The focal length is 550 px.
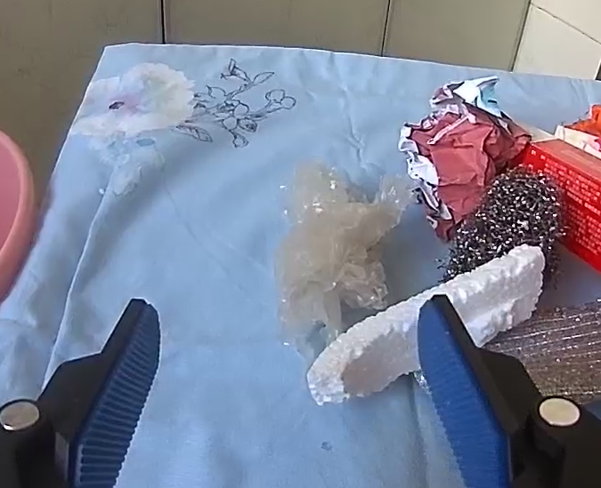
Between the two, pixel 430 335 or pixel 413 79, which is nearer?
pixel 430 335

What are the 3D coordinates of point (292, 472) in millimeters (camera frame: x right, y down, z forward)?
(-3, 81, 183)

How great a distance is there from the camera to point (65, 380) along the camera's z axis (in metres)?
0.086

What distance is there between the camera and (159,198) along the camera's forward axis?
0.276 meters

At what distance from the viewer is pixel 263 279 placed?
0.247 m

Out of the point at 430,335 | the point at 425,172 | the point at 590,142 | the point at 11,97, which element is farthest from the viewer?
the point at 11,97

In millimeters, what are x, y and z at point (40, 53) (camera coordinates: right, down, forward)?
(-365, -257, 672)

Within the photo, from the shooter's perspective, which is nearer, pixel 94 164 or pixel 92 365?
pixel 92 365

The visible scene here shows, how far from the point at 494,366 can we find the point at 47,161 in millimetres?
834

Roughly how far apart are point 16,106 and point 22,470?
0.774 m

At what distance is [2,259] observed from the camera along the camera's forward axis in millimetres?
216

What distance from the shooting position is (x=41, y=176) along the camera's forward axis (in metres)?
0.804

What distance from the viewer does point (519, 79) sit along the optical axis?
38.4 cm

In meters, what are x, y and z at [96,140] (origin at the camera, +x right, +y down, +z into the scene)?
(-0.117, -0.058, 0.296)

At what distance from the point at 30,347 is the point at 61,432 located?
0.142 metres

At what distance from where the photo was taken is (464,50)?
1.025 meters

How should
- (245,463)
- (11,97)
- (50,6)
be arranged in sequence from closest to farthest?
(245,463)
(50,6)
(11,97)

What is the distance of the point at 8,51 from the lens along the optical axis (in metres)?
0.645

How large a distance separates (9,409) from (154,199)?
0.207m

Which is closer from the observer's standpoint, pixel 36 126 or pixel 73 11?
pixel 73 11

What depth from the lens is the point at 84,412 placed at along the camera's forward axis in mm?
80

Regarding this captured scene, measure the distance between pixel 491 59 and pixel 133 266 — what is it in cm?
104.8

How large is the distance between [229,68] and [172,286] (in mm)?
187
